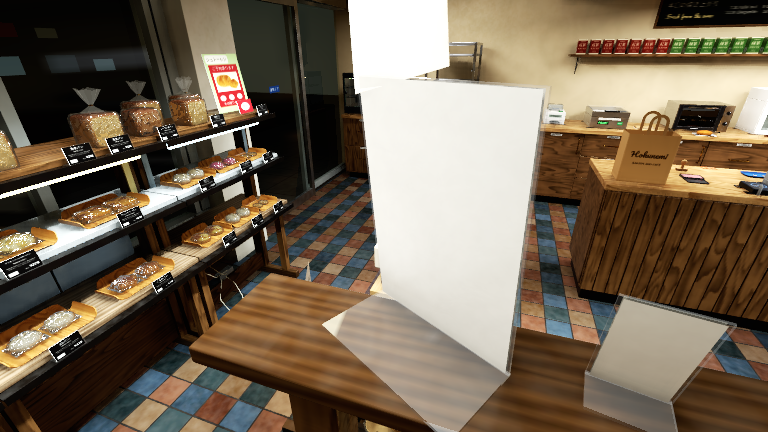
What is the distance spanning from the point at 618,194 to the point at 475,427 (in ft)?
7.48

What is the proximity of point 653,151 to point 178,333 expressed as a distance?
3.05m

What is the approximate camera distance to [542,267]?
9.473ft

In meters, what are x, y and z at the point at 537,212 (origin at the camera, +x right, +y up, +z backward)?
(1.697, 0.039, -3.858)

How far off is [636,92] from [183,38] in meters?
4.34

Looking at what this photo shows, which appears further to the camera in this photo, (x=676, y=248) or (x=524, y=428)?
(x=676, y=248)

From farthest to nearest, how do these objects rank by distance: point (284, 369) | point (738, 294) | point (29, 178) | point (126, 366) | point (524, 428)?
point (738, 294) → point (126, 366) → point (29, 178) → point (284, 369) → point (524, 428)

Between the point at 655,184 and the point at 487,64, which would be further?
the point at 487,64

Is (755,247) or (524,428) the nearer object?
(524,428)

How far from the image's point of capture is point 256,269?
2749 millimetres

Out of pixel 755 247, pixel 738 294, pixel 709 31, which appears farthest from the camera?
pixel 709 31

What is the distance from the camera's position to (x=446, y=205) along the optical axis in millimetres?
350

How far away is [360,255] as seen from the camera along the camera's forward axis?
307.6 cm

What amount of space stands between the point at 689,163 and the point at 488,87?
4.32 metres

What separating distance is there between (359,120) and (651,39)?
319.1 cm

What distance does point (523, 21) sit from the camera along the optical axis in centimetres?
387.7

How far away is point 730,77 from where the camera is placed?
3501mm

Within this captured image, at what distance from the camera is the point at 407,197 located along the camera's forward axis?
1.281 feet

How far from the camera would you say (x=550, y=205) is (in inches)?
158.67

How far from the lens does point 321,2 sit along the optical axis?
12.506 ft

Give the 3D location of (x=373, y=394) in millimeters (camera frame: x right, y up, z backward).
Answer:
(-11, -188, -368)

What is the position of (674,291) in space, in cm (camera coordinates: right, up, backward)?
(189.3, -49.2, -227.4)

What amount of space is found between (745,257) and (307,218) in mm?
3417
